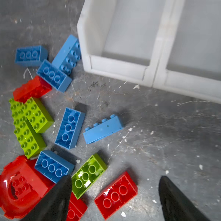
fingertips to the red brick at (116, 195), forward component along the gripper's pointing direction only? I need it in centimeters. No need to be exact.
6 centimeters forward.
